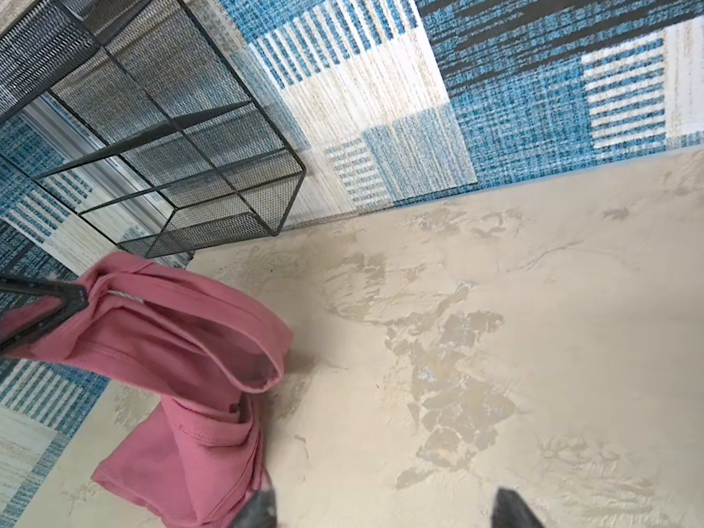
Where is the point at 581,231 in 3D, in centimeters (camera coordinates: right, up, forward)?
(23.0, 3.0, 40.1)

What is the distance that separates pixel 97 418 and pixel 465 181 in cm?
63.5

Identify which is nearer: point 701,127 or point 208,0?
point 701,127

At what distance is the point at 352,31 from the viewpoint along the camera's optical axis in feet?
1.570

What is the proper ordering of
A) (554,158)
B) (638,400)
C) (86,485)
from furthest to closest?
(86,485)
(554,158)
(638,400)

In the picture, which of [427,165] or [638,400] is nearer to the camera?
[638,400]

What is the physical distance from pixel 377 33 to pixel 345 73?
6.3cm

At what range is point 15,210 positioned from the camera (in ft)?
2.320

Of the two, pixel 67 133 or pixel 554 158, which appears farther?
pixel 67 133

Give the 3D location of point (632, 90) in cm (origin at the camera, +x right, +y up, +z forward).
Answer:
(28.8, 16.6, 41.2)

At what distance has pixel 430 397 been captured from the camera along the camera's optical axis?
0.375 meters

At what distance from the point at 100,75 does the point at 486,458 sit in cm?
67.6

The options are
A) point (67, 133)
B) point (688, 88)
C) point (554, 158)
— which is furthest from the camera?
point (67, 133)

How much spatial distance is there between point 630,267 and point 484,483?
21.6cm

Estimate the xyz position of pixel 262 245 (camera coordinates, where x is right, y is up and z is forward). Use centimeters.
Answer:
(-15.1, 2.8, 73.7)

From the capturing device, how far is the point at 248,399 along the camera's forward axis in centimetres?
43.6

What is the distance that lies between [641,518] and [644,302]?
0.158 metres

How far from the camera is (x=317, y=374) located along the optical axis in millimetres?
469

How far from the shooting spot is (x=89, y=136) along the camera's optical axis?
2.378ft

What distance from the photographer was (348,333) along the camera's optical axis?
483 mm

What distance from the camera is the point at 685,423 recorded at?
259mm

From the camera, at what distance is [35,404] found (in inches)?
27.43

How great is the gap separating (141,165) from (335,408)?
559 mm
